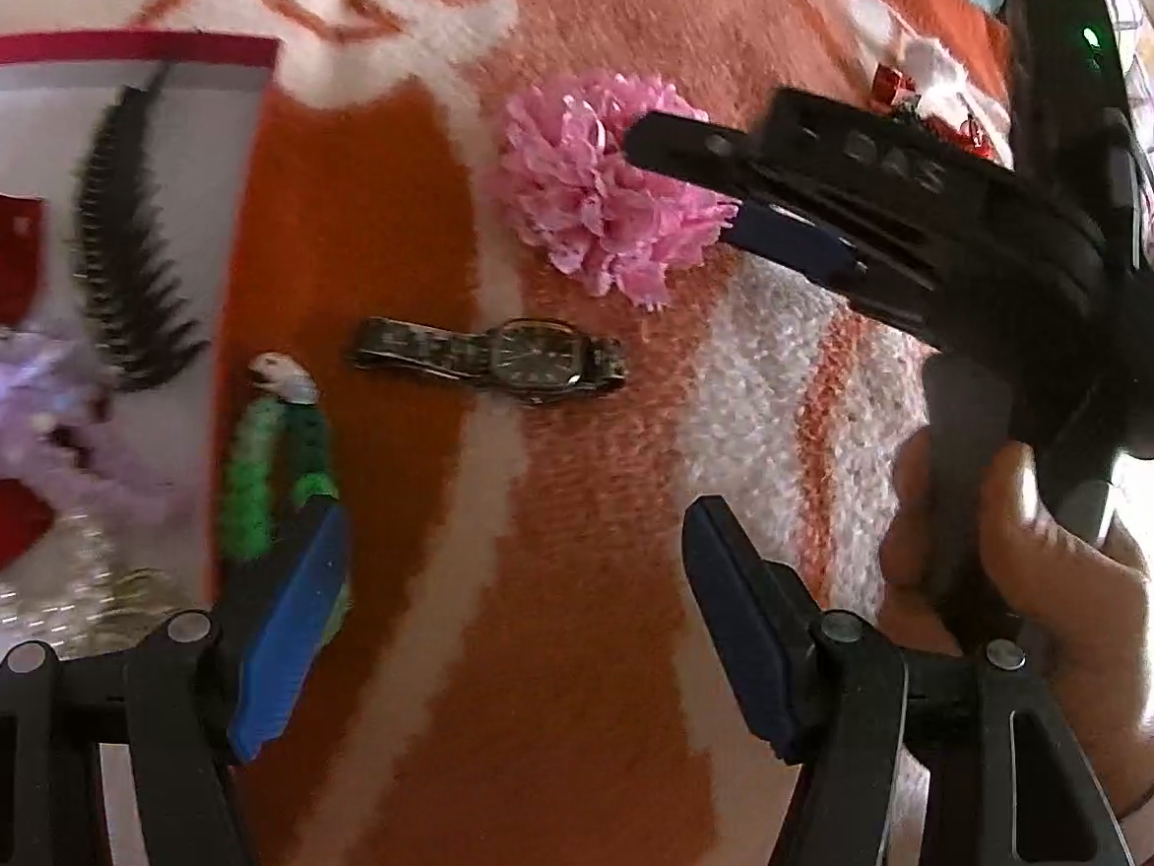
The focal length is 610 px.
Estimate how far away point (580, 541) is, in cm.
16.4
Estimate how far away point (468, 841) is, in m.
0.12
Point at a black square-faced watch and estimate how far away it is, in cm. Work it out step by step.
Location: (541, 362)
Opposite edges: (353, 348), (625, 366)
Span in pixels = √((625 − 353)² + (366 − 348)²) = 273 px
Actual span ≈ 8.5 cm
Distance from the camera = focal length × actual span / span in pixels = 610 × 8.5 / 273 = 19.0 cm
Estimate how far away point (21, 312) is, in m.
0.14
